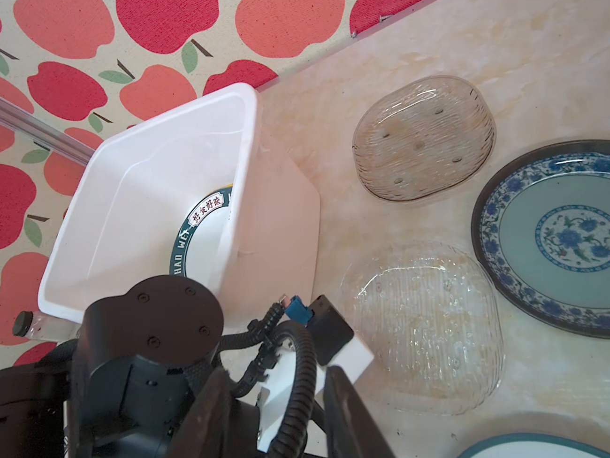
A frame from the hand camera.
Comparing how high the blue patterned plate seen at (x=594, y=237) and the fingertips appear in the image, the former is higher.
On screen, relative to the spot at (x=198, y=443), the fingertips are higher.
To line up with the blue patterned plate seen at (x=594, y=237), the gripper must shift right.
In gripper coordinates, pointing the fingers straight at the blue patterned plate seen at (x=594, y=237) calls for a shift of 10 inches to the right and 2 inches down.
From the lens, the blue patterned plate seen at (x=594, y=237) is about 10 inches away.
